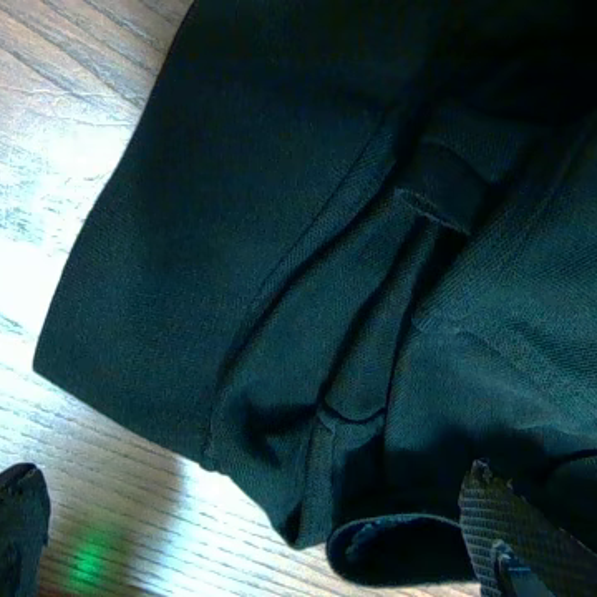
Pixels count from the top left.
**Question:** Does reaching the garment located at (423, 267) mean moving the hand left or right?
Options: right | left
**Answer:** right

**Question:** After a 3 centimetres push forward along its pointing axis, is the end effector still shy of the garment located at (423, 267)?
Options: Yes | No
**Answer:** Yes

**Question:** In the wrist image, what vertical offset does the garment located at (423, 267) have from the end effector's pointing axis?
**Answer:** 1.5 centimetres up

